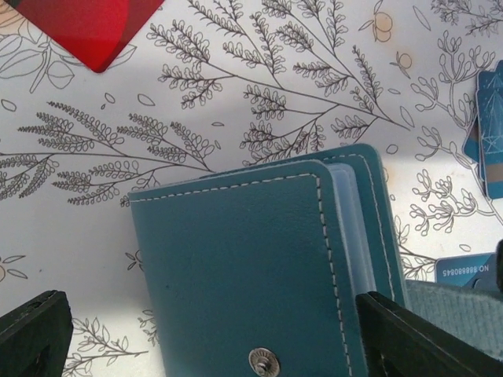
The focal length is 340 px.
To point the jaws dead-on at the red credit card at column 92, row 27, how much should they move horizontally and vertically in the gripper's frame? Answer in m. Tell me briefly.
Go 0.04 meters left and 0.07 meters up.

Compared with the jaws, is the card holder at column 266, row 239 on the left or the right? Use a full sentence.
Relative to the end effector, the card holder at column 266, row 239 falls on the right.

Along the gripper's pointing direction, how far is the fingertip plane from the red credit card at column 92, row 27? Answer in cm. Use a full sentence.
Measured along the approach axis, the fingertips are short of the red credit card at column 92, row 27 by 7 centimeters.

